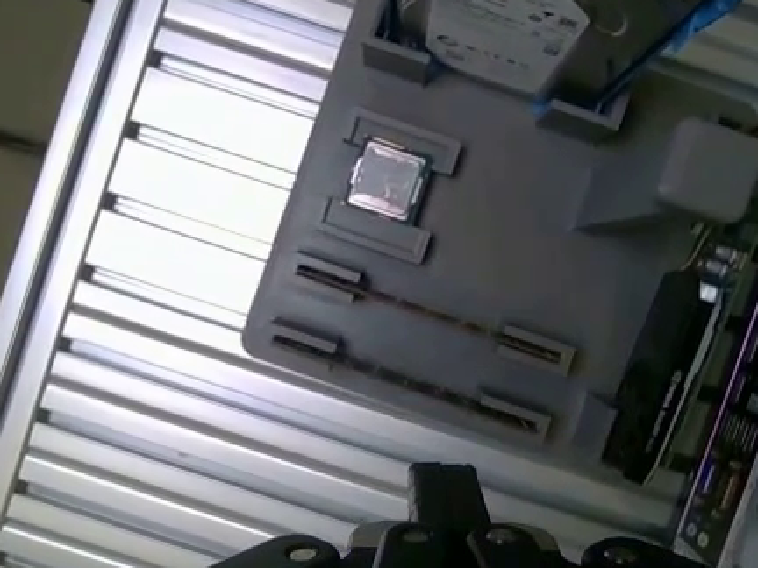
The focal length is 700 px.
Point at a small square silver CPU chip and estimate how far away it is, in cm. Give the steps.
Pixel: (386, 181)
Edge pixels: (353, 169), (422, 190)
Size in the image = sqrt((422 - 353)^2 + (190 - 169)^2) = 72 px
Physical size ≈ 3.5 cm
Distance = focal length * physical size / size in the image = 700 * 3.5 / 72 = 34.0 cm
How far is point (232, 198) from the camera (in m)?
0.36
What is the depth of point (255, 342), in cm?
35.4
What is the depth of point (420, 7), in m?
0.28
